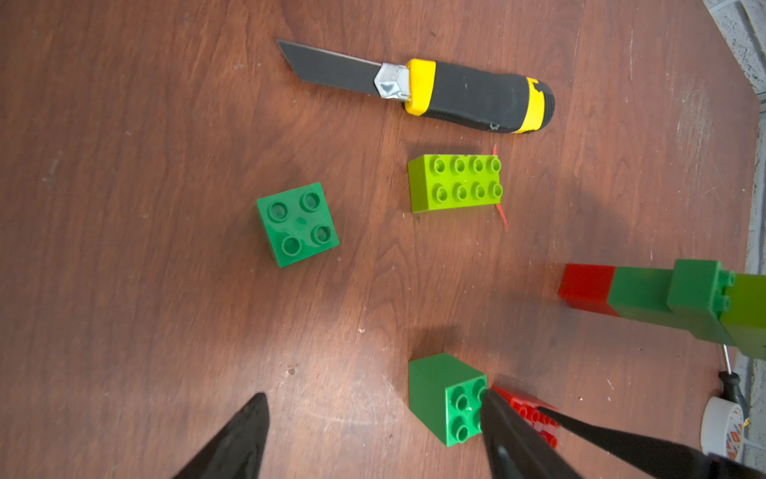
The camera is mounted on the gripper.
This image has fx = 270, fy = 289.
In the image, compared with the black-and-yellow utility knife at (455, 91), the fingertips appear lower.
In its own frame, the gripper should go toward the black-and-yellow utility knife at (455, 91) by 2.0 inches right and 3.7 inches up.
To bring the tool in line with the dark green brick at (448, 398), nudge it right.
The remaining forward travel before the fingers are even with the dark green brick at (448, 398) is 1.4 inches.
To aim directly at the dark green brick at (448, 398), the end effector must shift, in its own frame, down.
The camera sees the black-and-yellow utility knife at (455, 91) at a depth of 6.9 inches.
